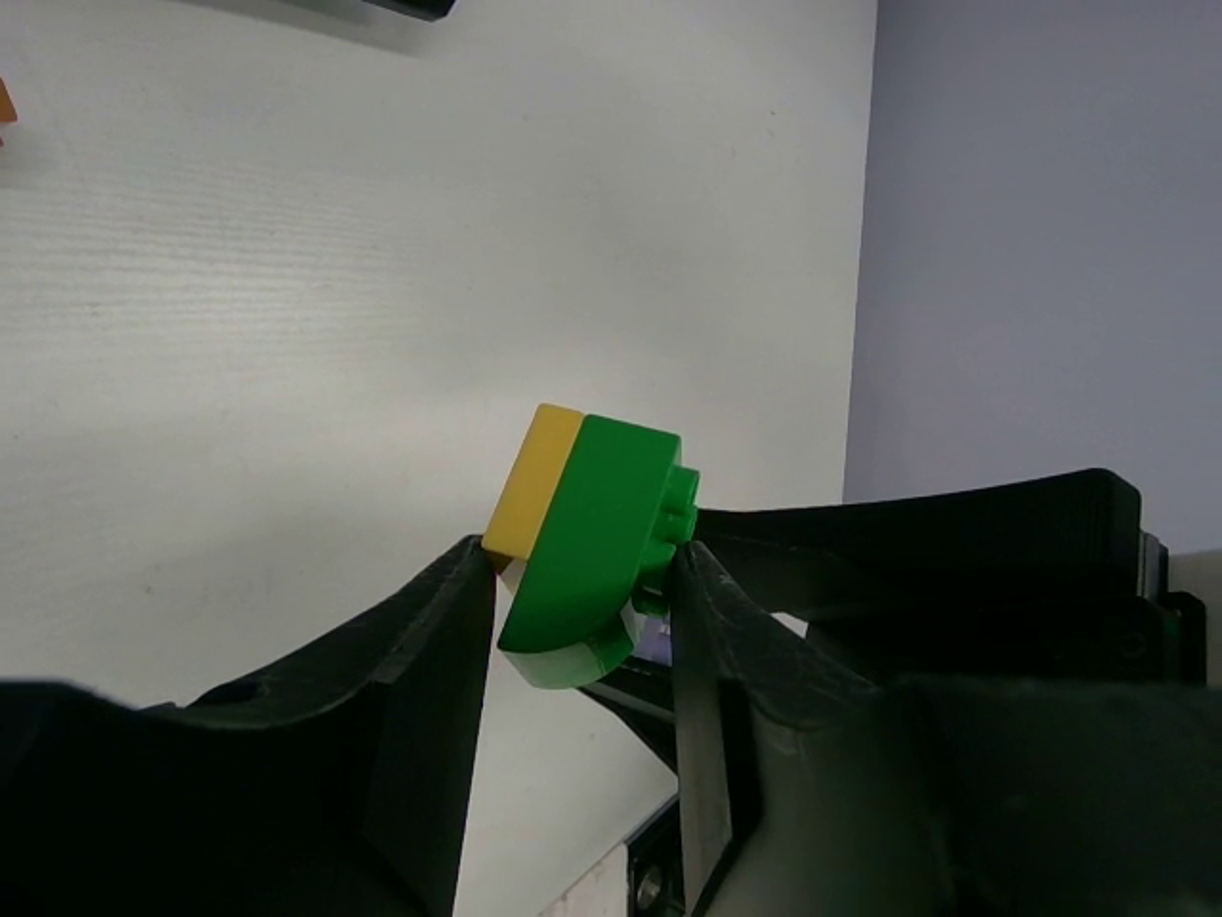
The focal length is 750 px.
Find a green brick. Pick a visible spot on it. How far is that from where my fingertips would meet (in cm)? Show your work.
Where the fingertips would meet: pixel (575, 555), depth ≈ 14.9 cm
Green brick: pixel (602, 535), depth ≈ 13.1 cm
Forward = object depth - fingertip depth = 13.1 - 14.9 = -1.8 cm
Right of the fingertips ≈ 0.5 cm
Down from the fingertips ≈ -0.5 cm
Distance = √(forward² + right² + down²) = √((-1.8)² + 0.5² + (-0.5)²) = 1.9 cm
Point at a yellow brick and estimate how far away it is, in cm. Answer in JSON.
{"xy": [531, 480], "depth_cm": 13.7}
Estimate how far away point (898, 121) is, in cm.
65.6
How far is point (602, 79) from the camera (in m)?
0.365
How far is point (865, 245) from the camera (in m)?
0.697
